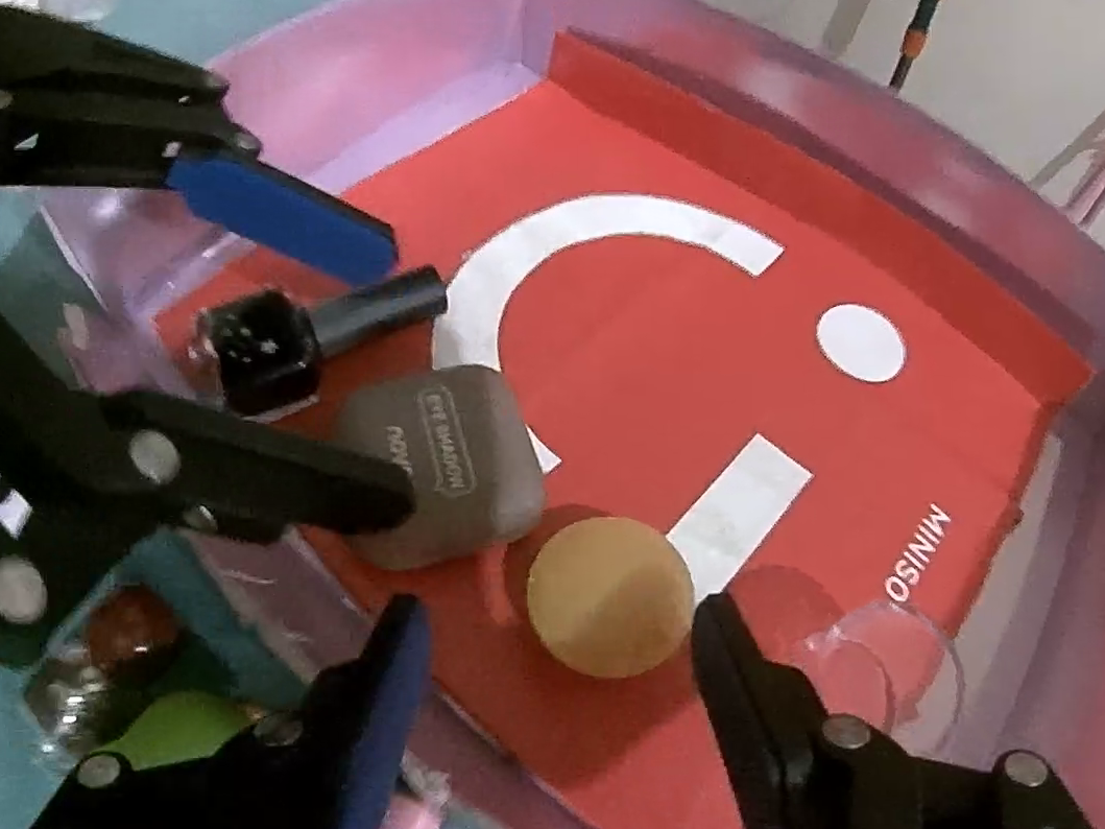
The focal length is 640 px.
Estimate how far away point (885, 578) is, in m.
0.160
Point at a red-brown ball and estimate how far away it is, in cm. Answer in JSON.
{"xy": [130, 625], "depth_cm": 12.6}
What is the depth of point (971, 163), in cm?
16.4
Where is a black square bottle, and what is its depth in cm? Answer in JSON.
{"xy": [260, 348], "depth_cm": 15.9}
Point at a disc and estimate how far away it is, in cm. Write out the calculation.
Pixel: (610, 594)
Edge pixels: (610, 517), (610, 678)
Apparent span = 678 - 517 = 161 px
Actual span ≈ 3.7 cm
Depth = focal length × actual span / apparent span = 640 × 3.7 / 161 = 14.7 cm
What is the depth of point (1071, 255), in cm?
15.6
